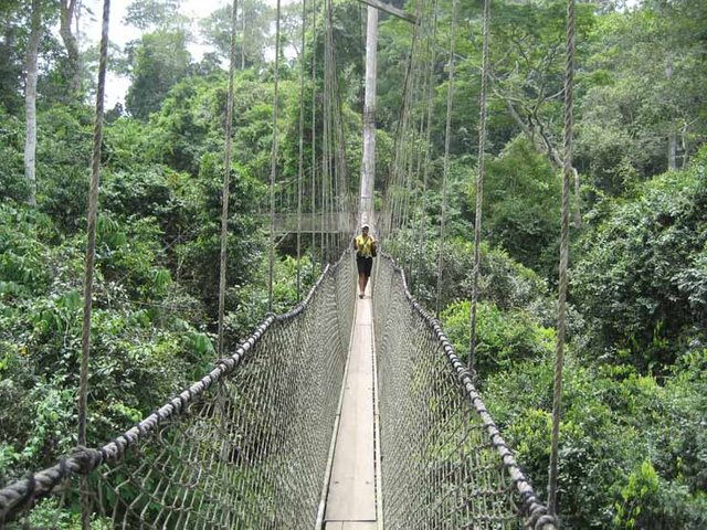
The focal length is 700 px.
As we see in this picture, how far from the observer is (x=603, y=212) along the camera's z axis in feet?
23.0

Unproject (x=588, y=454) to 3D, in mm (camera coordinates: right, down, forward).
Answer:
(817, 660, 2449)

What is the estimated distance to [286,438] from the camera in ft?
6.22

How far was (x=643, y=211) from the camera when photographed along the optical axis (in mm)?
4973

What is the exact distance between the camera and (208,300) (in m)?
5.36

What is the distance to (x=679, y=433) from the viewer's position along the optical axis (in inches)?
103

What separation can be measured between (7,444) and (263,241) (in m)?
3.84

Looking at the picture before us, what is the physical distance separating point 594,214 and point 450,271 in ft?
5.11

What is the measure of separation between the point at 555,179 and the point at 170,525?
743 cm

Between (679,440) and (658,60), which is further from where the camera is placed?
(658,60)

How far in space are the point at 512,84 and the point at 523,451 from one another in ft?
25.2

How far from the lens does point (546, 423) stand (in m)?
2.63

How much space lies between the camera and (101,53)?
2.62 ft

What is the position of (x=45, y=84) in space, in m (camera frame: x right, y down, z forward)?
(-4.57, -2.68, 10.44)

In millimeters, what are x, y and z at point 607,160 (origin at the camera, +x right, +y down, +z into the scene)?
(3774, -1554, 10469)

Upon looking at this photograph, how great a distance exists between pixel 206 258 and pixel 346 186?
14.2ft

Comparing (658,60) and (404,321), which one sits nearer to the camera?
(404,321)

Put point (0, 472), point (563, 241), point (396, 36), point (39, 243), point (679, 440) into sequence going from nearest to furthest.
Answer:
point (0, 472), point (563, 241), point (679, 440), point (39, 243), point (396, 36)

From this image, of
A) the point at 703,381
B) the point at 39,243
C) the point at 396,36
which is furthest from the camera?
the point at 396,36

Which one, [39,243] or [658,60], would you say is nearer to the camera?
[39,243]

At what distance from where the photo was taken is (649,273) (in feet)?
15.2

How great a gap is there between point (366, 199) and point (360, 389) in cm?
632

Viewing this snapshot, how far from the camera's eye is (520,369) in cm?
365
